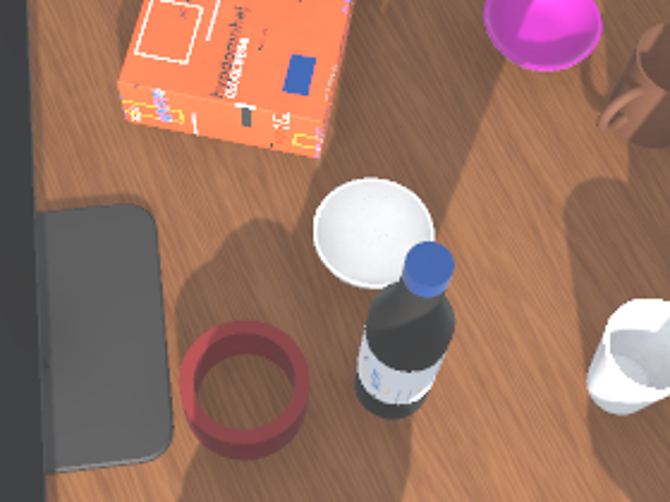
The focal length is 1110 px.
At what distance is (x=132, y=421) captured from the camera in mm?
842

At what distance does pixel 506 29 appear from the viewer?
40.25 inches

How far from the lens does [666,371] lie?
854 millimetres

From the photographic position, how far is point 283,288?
907mm

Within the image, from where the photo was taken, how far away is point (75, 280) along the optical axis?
889 mm

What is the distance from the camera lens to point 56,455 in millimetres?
828

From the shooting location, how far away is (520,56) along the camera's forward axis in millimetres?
1011

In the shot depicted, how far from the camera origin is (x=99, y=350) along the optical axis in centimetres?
86.5
